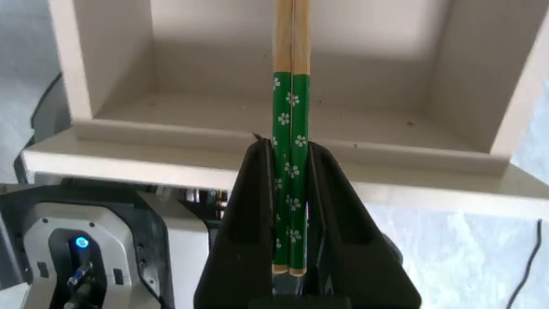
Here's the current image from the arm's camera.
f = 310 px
real distance pixel <73, 16> to pixel <375, 106>: 30.9 cm.
deeper of pixel <354, 36> and pixel <461, 223>: Pixel <461, 223>.
distance camera to pixel <85, 57>: 24.2 cm.
pixel <375, 106> distance to camera: 36.4 cm.
farther of pixel <533, 297> and pixel <73, 16>: Pixel <533, 297>.
